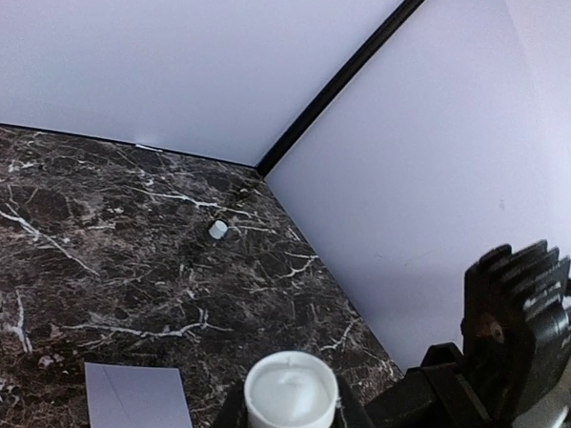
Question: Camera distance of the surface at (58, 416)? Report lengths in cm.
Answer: 20.4 centimetres

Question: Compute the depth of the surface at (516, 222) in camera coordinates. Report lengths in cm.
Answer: 56.9 centimetres

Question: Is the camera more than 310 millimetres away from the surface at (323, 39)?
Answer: yes

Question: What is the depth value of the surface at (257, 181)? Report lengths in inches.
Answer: 32.6 inches

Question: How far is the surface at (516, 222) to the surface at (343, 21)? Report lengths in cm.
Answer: 59.1 centimetres

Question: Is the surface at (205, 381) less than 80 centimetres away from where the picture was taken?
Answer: yes

